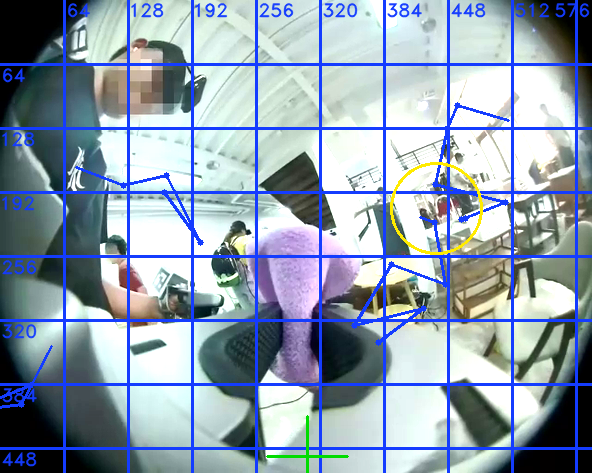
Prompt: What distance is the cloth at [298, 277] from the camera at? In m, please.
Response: About 0.10 meters

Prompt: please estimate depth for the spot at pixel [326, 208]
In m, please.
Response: About 3.36 meters

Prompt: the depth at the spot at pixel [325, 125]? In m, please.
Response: About 1.66 meters

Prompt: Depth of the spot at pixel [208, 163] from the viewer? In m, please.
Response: About 1.66 meters

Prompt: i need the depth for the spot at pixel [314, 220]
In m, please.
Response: About 3.81 meters

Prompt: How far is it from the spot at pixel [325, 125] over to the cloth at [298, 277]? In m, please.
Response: About 2.25 meters

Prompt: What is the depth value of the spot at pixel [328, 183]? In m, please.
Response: About 2.08 meters

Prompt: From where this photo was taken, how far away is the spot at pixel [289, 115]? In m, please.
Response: About 1.64 meters

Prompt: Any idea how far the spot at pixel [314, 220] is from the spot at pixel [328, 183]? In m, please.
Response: About 1.78 meters

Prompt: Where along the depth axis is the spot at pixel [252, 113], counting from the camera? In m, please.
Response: About 1.44 meters

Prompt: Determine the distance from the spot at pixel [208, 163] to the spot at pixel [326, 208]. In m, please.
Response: About 2.63 meters

